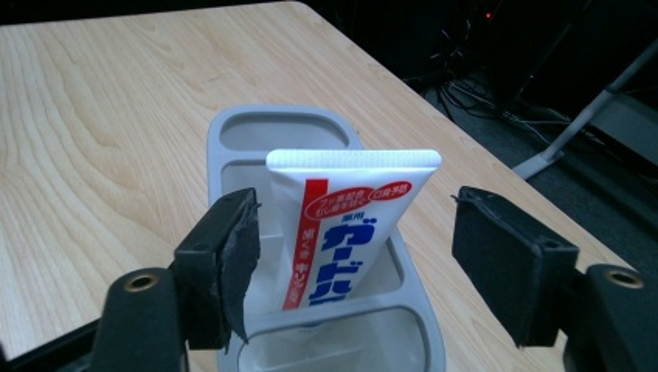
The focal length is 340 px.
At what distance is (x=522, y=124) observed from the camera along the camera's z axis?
5.641 feet

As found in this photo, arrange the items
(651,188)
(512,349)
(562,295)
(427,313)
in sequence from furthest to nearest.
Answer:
(651,188) > (512,349) > (427,313) > (562,295)

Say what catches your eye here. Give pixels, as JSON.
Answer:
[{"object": "tube", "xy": [349, 233]}]

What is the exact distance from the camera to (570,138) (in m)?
1.41

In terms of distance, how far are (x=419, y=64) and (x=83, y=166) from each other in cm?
158.8

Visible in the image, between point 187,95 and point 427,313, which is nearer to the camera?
point 427,313

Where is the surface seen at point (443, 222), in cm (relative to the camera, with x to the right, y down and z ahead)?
(10.5, 3.4, 30.8)

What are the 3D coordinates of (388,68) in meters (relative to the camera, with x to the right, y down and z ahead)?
(0.279, -0.542, 1.562)

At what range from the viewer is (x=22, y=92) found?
0.30 m

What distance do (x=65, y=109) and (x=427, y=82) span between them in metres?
1.64

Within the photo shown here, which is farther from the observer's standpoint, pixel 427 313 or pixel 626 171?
pixel 626 171

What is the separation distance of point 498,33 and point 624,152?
2.867 ft

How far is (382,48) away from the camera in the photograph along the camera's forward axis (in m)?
1.48

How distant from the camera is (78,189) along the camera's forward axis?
25.4 cm

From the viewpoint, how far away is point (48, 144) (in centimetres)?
27.3

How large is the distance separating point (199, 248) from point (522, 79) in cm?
194.0

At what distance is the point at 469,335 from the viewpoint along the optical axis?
24.3 centimetres

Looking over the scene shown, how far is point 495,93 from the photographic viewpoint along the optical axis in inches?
69.56
